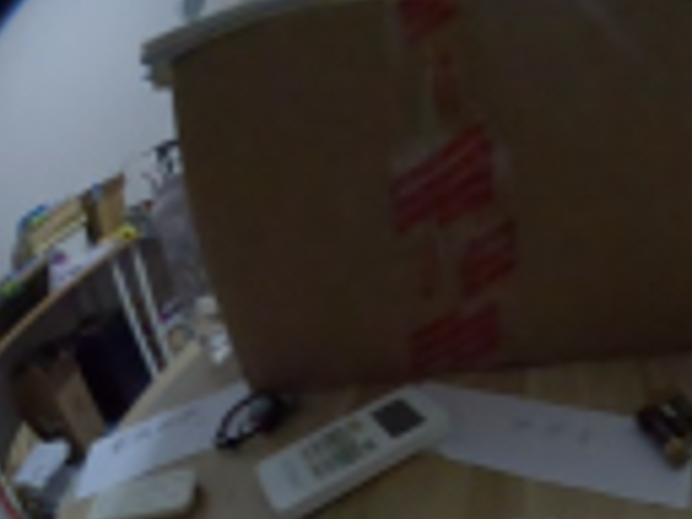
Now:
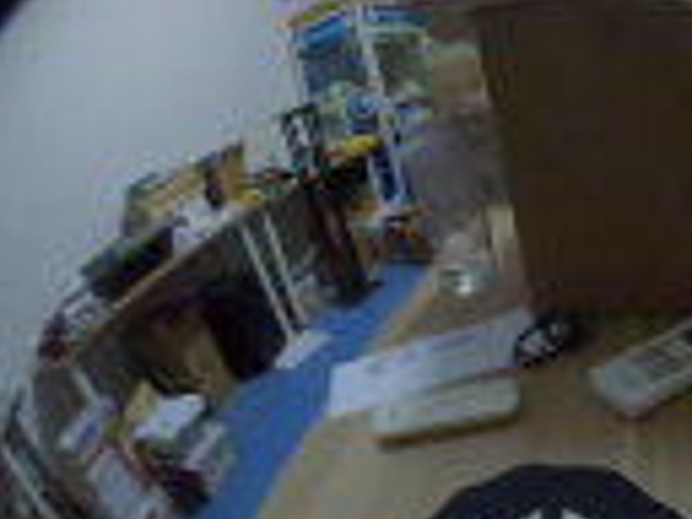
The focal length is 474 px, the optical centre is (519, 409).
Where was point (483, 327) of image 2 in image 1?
[210, 400]
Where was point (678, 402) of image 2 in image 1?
[350, 502]
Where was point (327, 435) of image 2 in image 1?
[70, 517]
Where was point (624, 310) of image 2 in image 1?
[338, 379]
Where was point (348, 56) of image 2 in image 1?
hidden
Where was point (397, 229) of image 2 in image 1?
hidden
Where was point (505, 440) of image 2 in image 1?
out of view
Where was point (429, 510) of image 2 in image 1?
out of view
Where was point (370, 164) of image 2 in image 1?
hidden
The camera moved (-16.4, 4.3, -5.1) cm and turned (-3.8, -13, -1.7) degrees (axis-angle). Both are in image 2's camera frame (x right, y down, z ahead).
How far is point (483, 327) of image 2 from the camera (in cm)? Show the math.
Match in image 1: (210, 400)
Lens distortion: too large to triangulate
Depth by eye ≈ 49.2 cm
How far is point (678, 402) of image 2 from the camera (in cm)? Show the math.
Match in image 1: (350, 502)
Lens distortion: too large to triangulate
Depth by eye ≈ 35.2 cm
